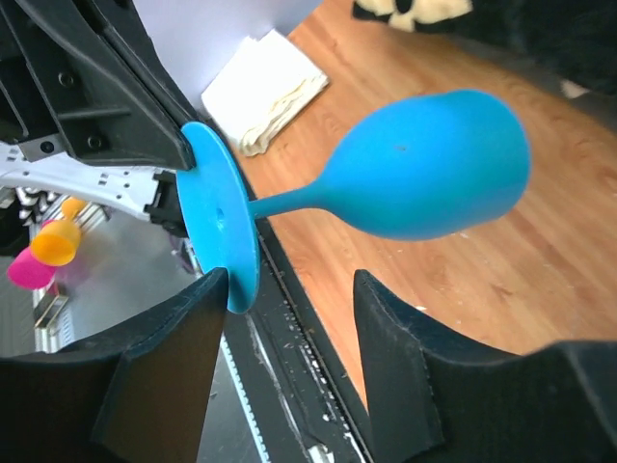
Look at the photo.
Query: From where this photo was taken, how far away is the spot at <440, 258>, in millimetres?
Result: It's roughly 450 millimetres from the lens.
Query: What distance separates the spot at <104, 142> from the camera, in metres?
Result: Roughly 0.185 metres.
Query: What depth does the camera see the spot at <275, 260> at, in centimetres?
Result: 57.7 centimetres.
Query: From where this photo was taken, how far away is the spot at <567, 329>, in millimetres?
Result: Around 367 millimetres.
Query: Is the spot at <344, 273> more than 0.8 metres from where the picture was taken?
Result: no
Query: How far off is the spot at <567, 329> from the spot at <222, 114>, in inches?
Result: Looks like 24.7 inches.
